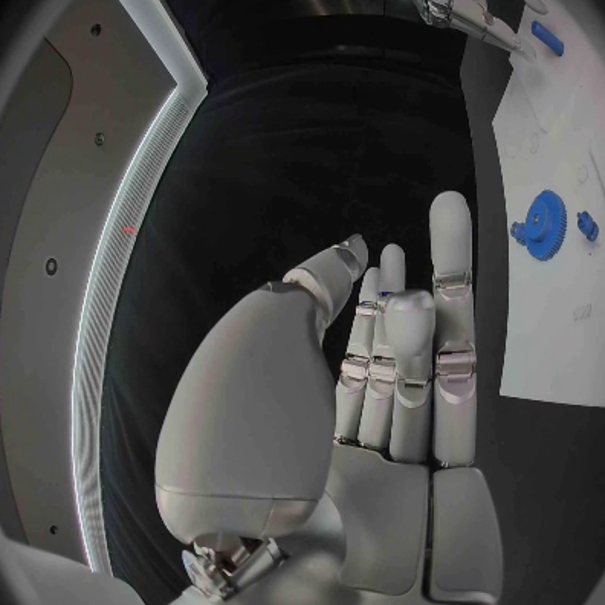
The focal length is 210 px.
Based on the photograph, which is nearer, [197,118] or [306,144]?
[306,144]

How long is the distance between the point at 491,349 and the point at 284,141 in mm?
933

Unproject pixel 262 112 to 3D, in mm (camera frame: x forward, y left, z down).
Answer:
(963, 233, -836)

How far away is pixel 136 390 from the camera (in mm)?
794

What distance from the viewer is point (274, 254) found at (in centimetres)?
68.5

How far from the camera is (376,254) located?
0.57 meters

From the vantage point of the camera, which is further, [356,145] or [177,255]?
[177,255]

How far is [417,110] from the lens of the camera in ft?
2.00

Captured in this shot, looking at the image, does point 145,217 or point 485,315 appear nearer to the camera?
point 485,315

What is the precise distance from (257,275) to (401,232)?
46.4cm

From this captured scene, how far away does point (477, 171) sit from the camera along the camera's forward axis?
1.167ft

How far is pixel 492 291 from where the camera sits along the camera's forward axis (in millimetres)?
257

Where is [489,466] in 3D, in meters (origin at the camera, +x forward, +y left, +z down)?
(0.159, -0.236, 0.164)

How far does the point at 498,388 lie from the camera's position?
0.623ft

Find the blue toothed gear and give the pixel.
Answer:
[541, 226]

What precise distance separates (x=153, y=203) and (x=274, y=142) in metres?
0.93

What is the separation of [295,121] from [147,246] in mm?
984

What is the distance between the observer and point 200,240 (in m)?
0.84
